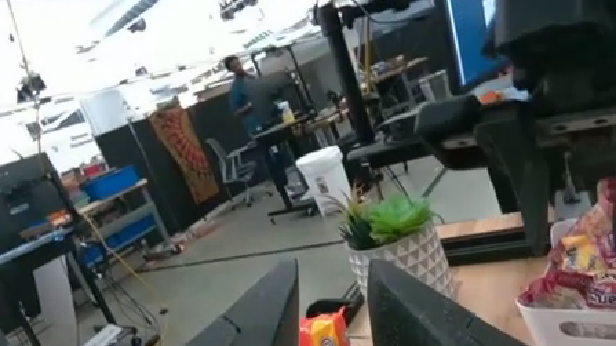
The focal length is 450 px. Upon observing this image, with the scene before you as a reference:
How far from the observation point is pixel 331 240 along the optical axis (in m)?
3.817

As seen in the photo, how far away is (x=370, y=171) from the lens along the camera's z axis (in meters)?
1.298

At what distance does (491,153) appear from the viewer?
280mm

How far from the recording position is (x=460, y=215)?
3.157 meters

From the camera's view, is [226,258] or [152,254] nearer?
[226,258]

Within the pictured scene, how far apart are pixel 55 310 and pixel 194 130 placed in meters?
3.147

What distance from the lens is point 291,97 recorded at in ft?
16.754

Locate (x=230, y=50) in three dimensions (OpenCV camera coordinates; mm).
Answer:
(-976, -1533, 5673)

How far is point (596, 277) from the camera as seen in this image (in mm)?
399

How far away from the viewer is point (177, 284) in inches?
168.24

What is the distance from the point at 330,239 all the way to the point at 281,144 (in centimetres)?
162.1

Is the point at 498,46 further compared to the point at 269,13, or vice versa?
the point at 269,13

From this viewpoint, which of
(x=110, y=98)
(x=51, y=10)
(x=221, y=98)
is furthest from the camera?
(x=221, y=98)

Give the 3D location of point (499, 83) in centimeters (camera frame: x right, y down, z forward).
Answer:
(43.1, -20.1, 103.2)

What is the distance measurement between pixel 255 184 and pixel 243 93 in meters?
1.686

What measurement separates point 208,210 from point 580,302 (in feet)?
19.054

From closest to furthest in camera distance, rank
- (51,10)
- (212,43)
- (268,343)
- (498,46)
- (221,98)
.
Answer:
(268,343) → (498,46) → (51,10) → (212,43) → (221,98)

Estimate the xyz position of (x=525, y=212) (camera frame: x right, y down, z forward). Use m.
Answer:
(0.123, 0.023, 0.255)

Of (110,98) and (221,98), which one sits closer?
(110,98)

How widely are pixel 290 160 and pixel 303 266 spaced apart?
76.14 inches

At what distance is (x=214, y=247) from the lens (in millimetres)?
5041

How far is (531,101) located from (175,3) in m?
5.656

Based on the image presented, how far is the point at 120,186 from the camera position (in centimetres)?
491.1
